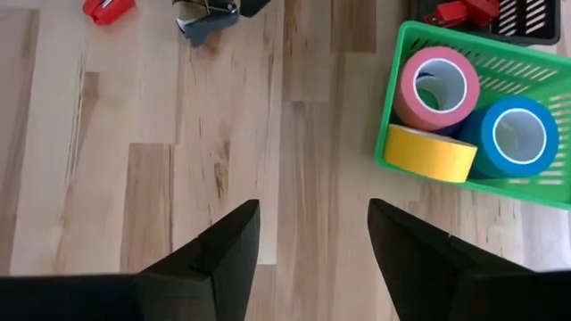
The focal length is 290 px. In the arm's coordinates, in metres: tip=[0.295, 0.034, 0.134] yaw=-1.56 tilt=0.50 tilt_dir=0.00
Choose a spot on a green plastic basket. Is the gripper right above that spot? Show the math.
Green plastic basket: pixel (526, 68)
Going straight down, the gripper lands at: (301, 206)
Offset right in the picture ≈ 0.176 m
Offset up in the picture ≈ 0.109 m
Picture right, in the arm's axes = (cos(yaw), sin(yaw)) = (cos(-1.56), sin(-1.56)) = (0.011, -1.000)
Picture up, in the arm's axes = (-sin(yaw), cos(yaw)) = (1.000, 0.011)
Move = offset right × picture right + offset up × picture up = 0.176 × (0.011, -1.000) + 0.109 × (1.000, 0.011) = (0.111, -0.175) m
Goal = tip + move = (0.295, 0.034) + (0.111, -0.175) = (0.406, -0.141) m
Distance to move = √(0.111² + (-0.175)²) = 0.207 m
Lined up (within 0.02 m)? 0.207 ≥ 0.02, so no
